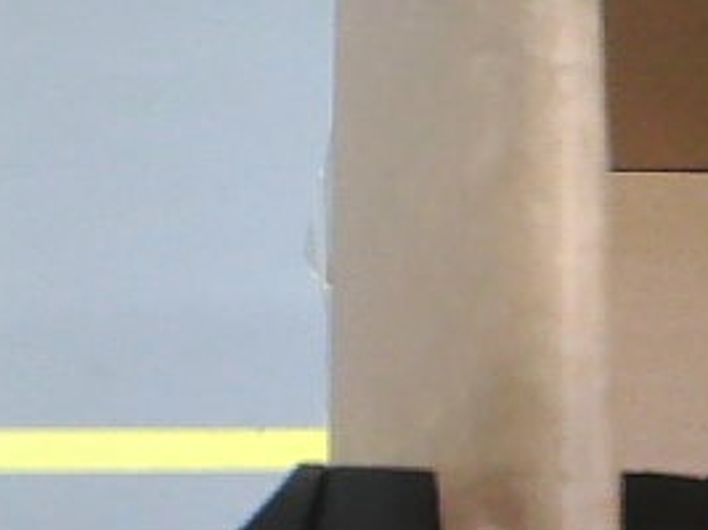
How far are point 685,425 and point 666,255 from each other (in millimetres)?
46

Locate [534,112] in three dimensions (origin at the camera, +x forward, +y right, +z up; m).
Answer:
(0.090, 0.012, 0.011)

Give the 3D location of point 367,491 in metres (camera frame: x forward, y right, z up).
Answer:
(0.101, 0.001, -0.017)

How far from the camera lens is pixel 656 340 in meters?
0.337

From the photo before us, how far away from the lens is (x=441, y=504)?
3.88 inches

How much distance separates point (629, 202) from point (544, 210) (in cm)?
27.3

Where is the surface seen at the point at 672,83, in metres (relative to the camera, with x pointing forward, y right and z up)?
(0.309, 0.076, 0.044)

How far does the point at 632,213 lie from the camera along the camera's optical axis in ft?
1.152

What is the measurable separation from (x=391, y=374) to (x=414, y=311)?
15 mm

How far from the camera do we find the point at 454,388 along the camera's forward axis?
0.104 metres

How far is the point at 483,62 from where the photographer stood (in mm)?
101

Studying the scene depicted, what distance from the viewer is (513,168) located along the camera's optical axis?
0.092 meters

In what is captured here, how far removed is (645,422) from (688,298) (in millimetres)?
37

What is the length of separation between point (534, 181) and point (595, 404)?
16mm

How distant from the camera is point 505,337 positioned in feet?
0.293

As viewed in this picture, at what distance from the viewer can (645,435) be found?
1.083 ft

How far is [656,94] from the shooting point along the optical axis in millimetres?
314

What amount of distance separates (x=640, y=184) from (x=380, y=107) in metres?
0.209
